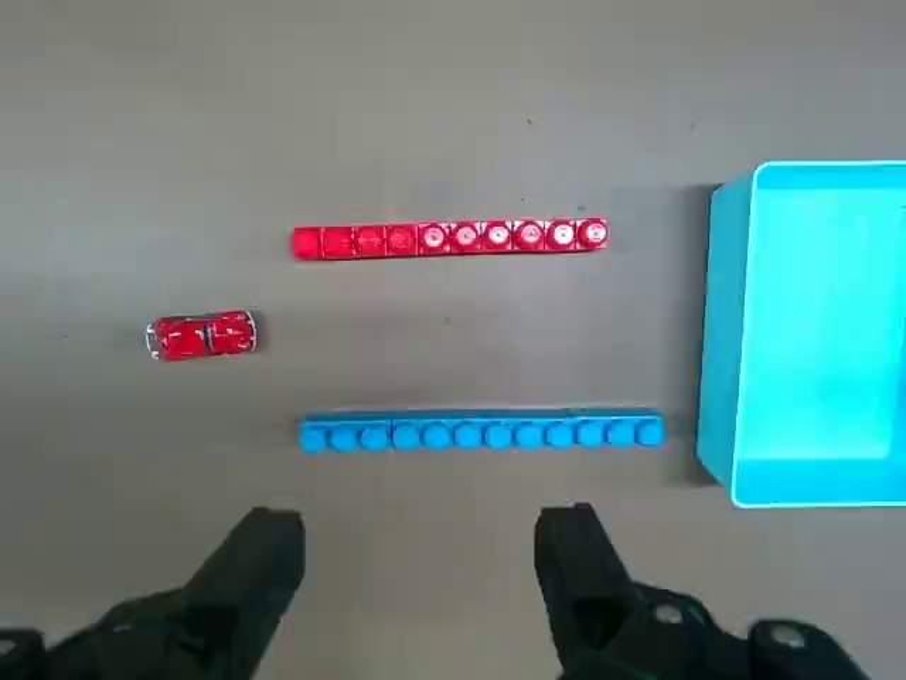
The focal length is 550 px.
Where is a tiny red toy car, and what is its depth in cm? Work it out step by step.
Pixel: (174, 339)
Opposite edges: (199, 317), (202, 356)
Apparent span = √((202 - 199)² + (356 - 317)²) = 39 px
True span ≈ 4.1 cm
Distance = focal length · true span / apparent span = 550 · 4.1 / 39 = 57.8 cm
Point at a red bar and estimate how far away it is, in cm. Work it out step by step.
Pixel: (489, 237)
Opposite edges: (292, 243), (607, 233)
Apparent span = √((607 - 292)² + (243 - 233)²) = 315 px
True span ≈ 30.5 cm
Distance = focal length · true span / apparent span = 550 · 30.5 / 315 = 53.3 cm
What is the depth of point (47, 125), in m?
0.56
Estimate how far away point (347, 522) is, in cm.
62.5
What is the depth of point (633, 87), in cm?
55.6
